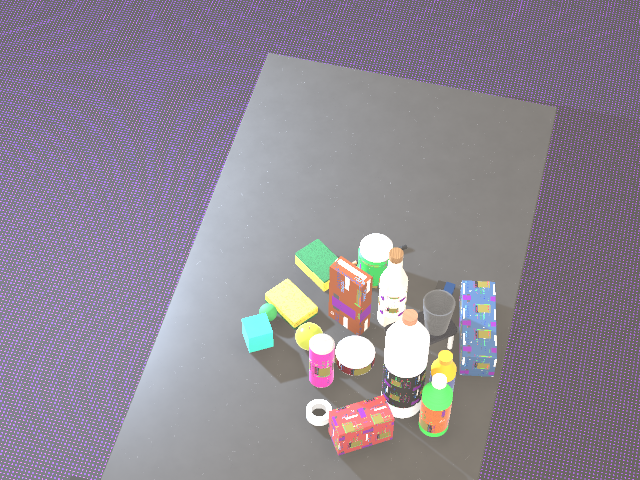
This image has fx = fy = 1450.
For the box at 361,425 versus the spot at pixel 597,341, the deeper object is the spot at pixel 597,341.
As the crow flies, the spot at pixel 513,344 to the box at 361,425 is 1.07 metres.
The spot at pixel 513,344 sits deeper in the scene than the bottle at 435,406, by 0.99 metres.
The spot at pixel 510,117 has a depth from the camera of 3.57 metres.
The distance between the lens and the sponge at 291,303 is 3.18 metres.
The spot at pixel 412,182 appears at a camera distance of 3.43 metres.
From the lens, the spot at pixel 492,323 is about 3.10 metres away.
